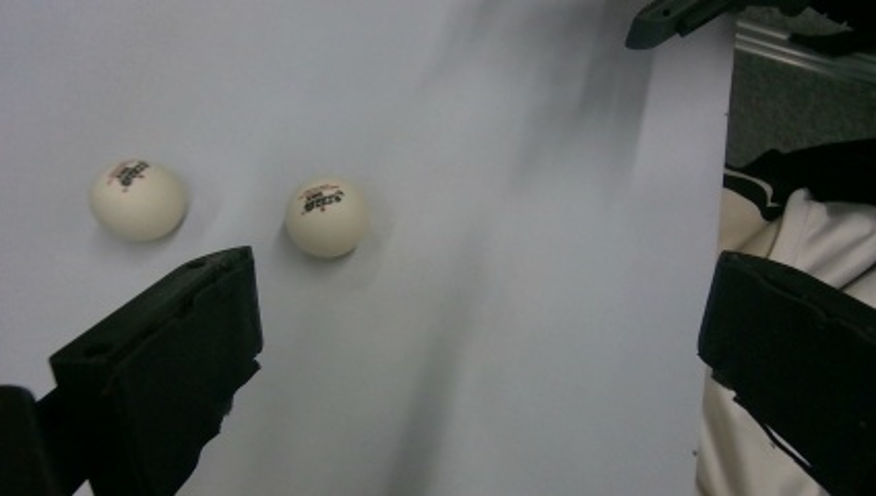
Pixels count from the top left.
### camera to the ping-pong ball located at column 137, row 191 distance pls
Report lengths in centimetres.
20.5 cm

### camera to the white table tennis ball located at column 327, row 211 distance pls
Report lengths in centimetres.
20.4 cm

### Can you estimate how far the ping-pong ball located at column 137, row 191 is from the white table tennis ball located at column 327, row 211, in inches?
3.5 in

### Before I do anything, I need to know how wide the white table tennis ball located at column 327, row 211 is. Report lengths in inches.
1.5 in

